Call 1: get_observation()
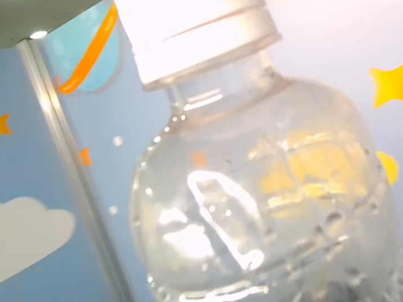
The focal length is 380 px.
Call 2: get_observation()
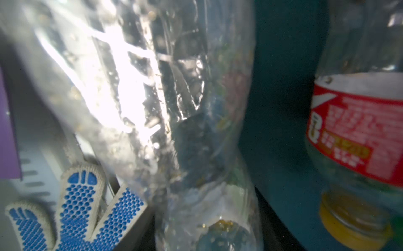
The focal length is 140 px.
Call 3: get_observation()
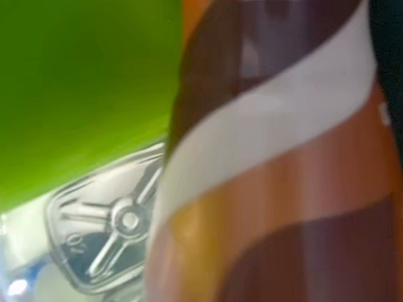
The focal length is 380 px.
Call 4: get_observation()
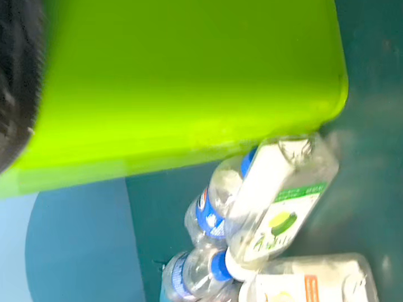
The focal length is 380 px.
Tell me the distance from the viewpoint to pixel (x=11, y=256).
approximately 34 inches
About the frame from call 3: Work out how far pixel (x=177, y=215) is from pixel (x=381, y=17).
approximately 2 inches
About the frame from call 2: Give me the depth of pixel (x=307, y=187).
approximately 5 inches
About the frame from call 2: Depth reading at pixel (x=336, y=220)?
approximately 3 inches
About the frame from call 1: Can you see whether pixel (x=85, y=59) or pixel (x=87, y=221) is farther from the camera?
pixel (x=87, y=221)
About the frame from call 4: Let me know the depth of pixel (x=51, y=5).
approximately 8 inches
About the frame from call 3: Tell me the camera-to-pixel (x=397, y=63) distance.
approximately 3 inches
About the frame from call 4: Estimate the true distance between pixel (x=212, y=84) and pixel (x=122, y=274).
approximately 29 inches
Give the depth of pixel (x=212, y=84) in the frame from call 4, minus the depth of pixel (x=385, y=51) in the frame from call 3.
6 inches
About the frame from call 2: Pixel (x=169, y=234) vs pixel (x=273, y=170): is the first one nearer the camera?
yep
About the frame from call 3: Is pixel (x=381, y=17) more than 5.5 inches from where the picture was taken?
nope
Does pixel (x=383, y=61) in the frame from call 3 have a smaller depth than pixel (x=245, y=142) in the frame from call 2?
yep
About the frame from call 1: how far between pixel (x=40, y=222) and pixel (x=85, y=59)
approximately 14 inches
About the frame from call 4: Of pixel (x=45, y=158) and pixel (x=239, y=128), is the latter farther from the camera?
yep
